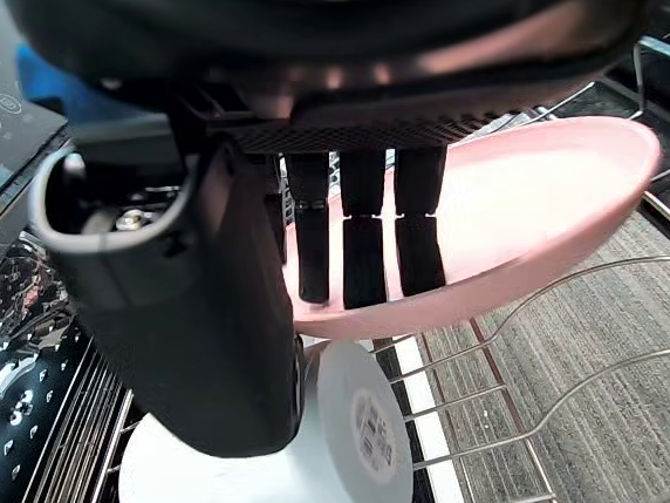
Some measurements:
Q: Need to know if the surface at [53, 165] is further from the camera than the surface at [541, 182]. Answer yes or no.
A: no
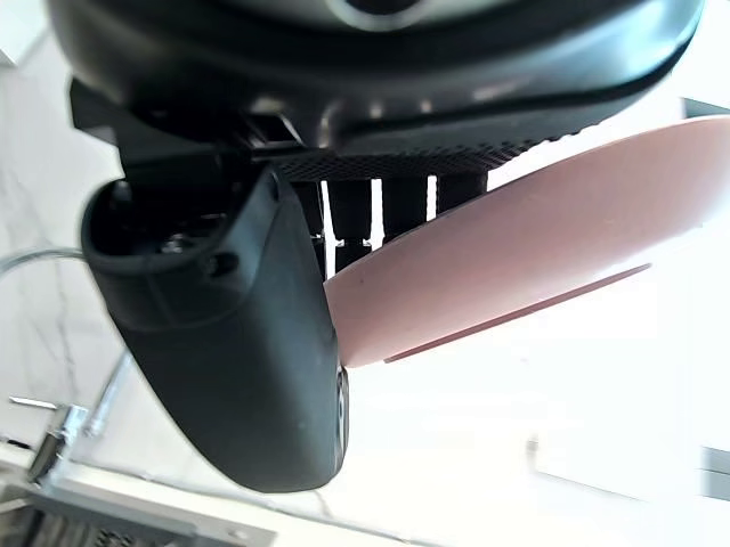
Q: Need to know if the surface at [21, 369] is further from the camera than the pink plate near [513, 274]. Answer yes or no.
A: yes
